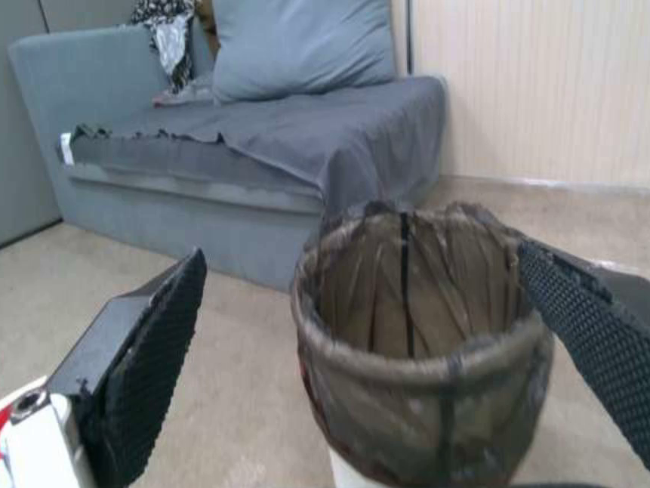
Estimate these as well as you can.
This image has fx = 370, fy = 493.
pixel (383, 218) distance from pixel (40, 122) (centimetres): 148.5
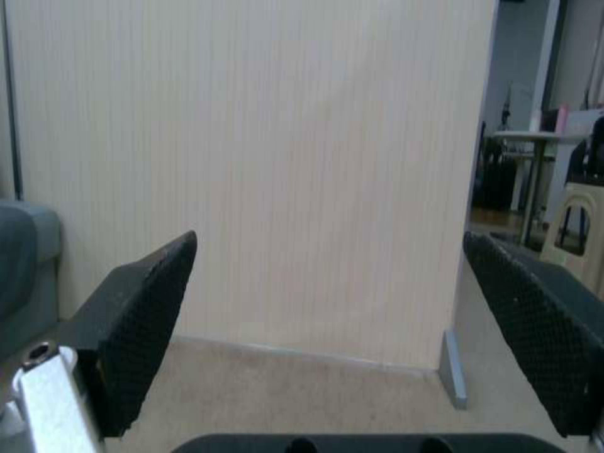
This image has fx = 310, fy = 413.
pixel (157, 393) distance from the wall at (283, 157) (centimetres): 55.5
